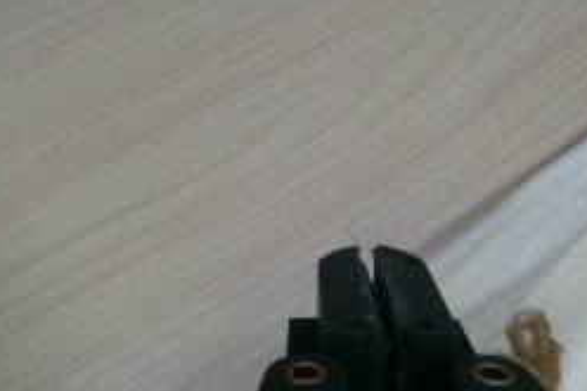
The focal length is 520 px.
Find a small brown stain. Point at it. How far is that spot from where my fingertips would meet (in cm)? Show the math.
Where the fingertips would meet: at (365, 292), depth ≈ 11.4 cm
Small brown stain: at (536, 347), depth ≈ 17.5 cm
Ahead = object depth - fingertip depth = 17.5 - 11.4 = 6.1 cm
Right of the fingertips ≈ 6.3 cm
Down from the fingertips ≈ 2.3 cm
Straight-line distance = √(ahead² + right² + down²) = √(6.1² + 6.3² + 2.3²) = 9.1 cm
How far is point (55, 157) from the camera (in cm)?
23.1
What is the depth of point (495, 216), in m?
0.205
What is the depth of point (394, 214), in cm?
20.7
